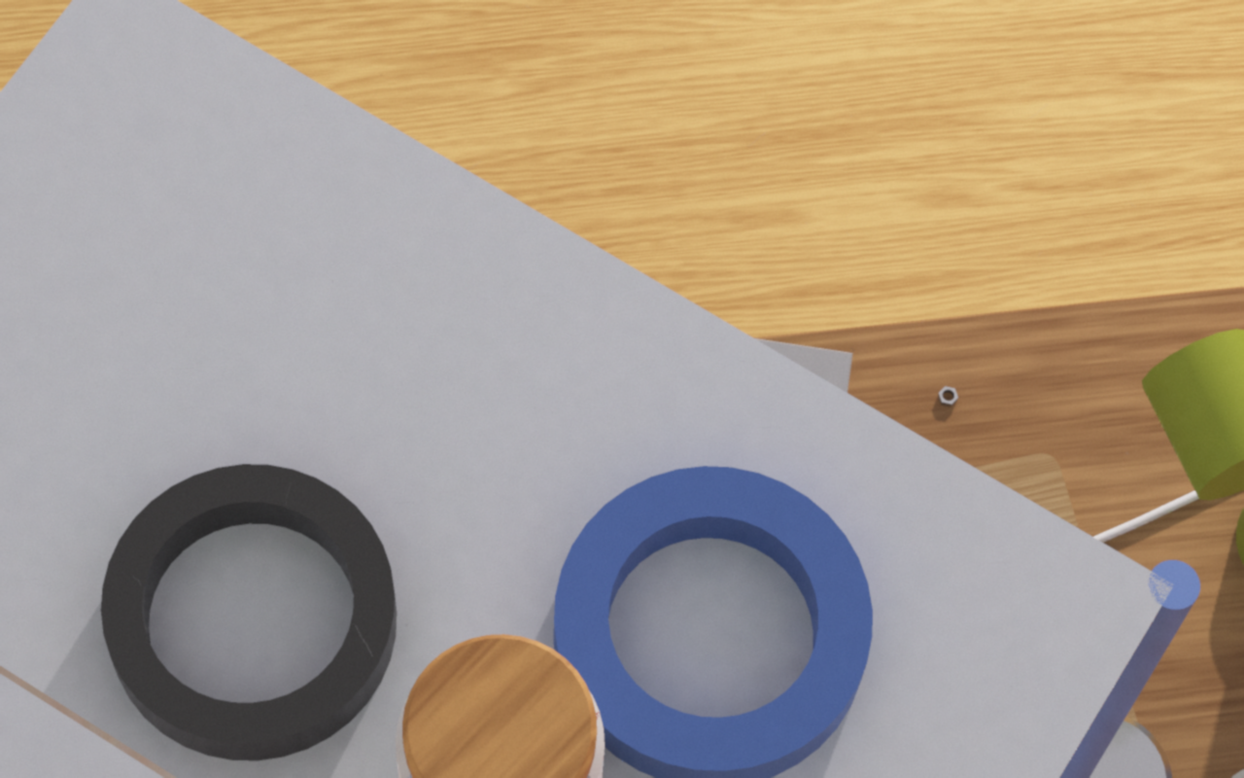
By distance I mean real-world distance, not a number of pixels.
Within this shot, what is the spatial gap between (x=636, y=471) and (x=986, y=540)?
0.437 feet

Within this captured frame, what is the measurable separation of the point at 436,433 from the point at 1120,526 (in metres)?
0.684

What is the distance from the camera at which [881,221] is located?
2739 millimetres

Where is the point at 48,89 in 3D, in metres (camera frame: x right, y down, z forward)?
(-0.224, -0.117, 1.308)

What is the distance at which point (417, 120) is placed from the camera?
276.1cm

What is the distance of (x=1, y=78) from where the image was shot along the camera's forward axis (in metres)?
2.765

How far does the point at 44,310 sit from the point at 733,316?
1.465m

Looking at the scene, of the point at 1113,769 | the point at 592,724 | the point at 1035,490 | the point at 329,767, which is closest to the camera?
the point at 592,724

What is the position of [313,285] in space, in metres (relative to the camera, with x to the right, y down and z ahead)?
(-0.118, -0.040, 1.280)

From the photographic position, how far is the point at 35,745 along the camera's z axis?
149.2 cm

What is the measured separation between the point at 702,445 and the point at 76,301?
24.4 centimetres

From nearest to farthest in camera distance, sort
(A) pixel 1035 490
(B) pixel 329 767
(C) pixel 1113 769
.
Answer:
(B) pixel 329 767 < (C) pixel 1113 769 < (A) pixel 1035 490

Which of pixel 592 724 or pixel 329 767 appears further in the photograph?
pixel 329 767

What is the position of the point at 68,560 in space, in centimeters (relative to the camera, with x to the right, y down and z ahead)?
(-20.4, 6.3, 123.6)

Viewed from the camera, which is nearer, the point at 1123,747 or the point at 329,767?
the point at 329,767

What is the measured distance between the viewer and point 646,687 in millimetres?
1225

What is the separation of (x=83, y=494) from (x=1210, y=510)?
31.83 inches

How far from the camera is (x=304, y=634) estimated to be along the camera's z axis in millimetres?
1228

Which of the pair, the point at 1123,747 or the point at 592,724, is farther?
the point at 1123,747

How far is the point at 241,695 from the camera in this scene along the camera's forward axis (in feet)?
4.000

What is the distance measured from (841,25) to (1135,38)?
0.247m

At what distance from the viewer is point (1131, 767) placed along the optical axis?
1.688 m

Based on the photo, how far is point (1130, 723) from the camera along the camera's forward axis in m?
1.697
